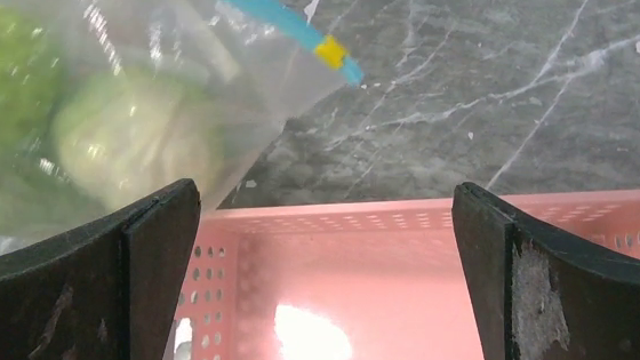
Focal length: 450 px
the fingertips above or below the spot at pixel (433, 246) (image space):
Above.
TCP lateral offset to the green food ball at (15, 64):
17.0 cm left.
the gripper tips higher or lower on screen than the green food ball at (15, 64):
Lower.
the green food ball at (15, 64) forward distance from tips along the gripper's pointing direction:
9.6 cm.
